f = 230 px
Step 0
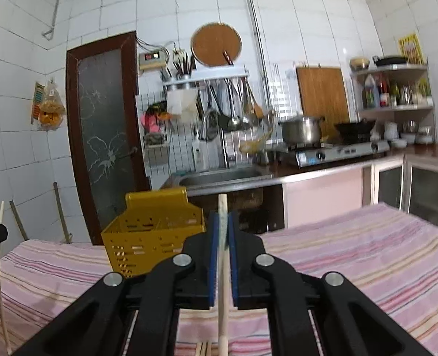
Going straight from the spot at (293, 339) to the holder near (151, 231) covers 27.5 cm.
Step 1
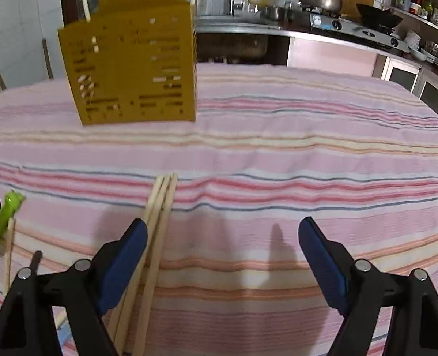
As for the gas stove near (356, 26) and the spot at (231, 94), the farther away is the gas stove near (356, 26).
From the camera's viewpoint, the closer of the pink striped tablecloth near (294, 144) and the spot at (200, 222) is the spot at (200, 222).
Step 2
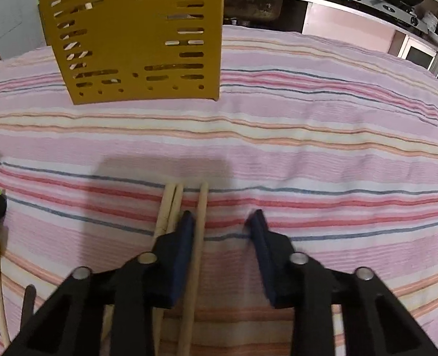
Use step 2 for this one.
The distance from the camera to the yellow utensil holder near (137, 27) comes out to 13.3 cm.
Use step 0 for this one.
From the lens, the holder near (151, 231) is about 29.4 cm away.
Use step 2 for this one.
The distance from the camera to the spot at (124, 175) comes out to 14.3 cm.
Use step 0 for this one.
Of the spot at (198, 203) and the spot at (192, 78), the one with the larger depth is the spot at (192, 78).
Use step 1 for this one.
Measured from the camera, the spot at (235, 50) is 91.3 cm away.
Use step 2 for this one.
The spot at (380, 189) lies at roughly 13.6 cm from the camera.
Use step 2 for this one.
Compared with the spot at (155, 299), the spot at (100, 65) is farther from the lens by 8.9 cm.
